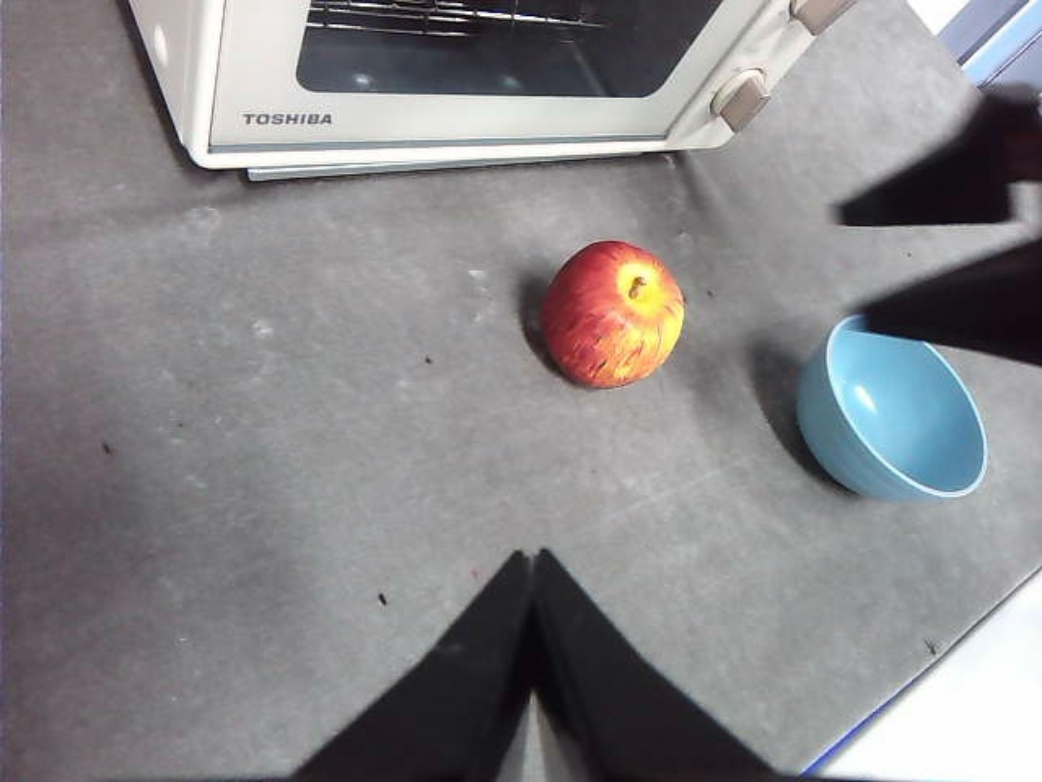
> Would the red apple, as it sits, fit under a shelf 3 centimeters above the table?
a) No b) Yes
a
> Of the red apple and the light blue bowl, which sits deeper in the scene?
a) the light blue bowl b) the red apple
a
